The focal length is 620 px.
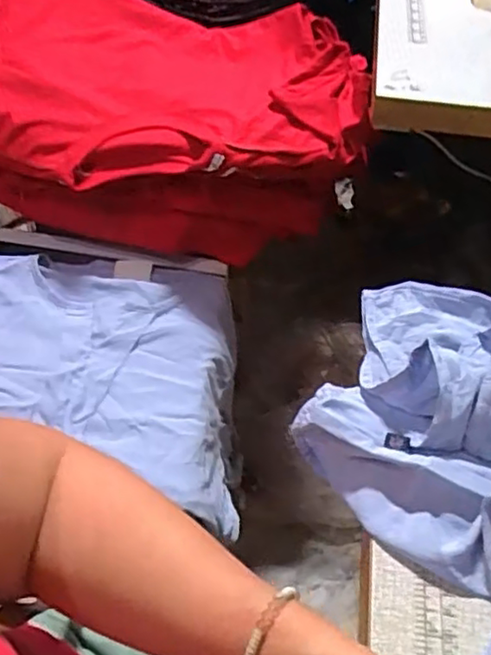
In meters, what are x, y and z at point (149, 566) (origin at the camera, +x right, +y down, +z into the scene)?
(-0.048, 0.119, 0.322)

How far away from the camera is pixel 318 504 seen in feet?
3.563

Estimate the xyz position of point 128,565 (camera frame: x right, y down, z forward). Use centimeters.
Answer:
(-5.9, 11.9, 32.4)

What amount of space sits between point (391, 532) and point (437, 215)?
4.058 ft

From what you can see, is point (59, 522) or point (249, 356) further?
point (249, 356)

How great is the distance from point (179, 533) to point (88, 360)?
1.467ft

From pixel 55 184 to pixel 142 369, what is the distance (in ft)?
0.850

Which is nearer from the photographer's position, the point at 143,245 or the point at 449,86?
the point at 449,86

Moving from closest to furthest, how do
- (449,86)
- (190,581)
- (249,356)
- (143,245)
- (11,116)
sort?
1. (190,581)
2. (449,86)
3. (11,116)
4. (143,245)
5. (249,356)

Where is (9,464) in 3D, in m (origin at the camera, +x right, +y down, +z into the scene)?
(-0.128, 0.073, 0.346)

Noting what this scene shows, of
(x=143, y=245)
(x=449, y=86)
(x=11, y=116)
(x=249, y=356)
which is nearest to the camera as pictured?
(x=449, y=86)

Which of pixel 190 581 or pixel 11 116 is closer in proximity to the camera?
pixel 190 581

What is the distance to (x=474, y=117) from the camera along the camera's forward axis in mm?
658

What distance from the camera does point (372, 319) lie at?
467mm

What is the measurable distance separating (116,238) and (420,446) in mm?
574

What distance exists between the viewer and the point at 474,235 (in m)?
1.480

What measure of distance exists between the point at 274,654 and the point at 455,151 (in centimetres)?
66.9

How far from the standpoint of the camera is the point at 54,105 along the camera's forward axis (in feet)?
2.464

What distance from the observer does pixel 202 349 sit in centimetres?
77.7

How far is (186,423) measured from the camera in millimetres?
719

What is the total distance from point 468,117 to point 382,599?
51.2 cm

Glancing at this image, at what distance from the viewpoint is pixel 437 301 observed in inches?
18.39

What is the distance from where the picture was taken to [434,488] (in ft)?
1.237
